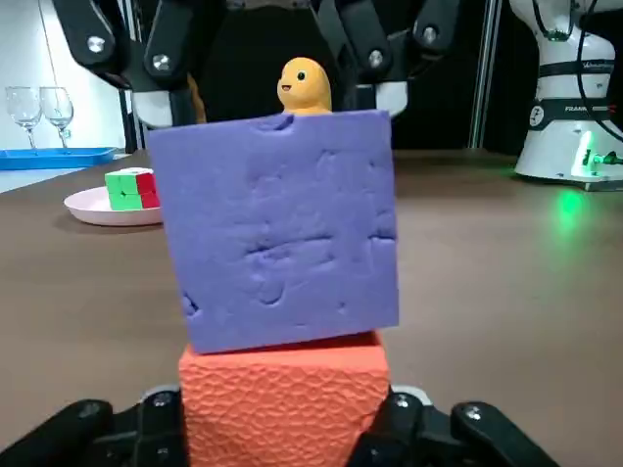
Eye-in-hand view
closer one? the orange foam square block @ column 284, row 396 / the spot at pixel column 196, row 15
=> The orange foam square block @ column 284, row 396
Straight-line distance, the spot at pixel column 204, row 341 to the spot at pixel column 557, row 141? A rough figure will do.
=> Around 767 millimetres
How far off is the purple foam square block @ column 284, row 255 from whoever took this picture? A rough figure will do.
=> Around 92 millimetres
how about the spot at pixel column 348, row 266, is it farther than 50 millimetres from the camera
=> Yep
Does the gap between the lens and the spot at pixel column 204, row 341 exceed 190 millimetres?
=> Nope
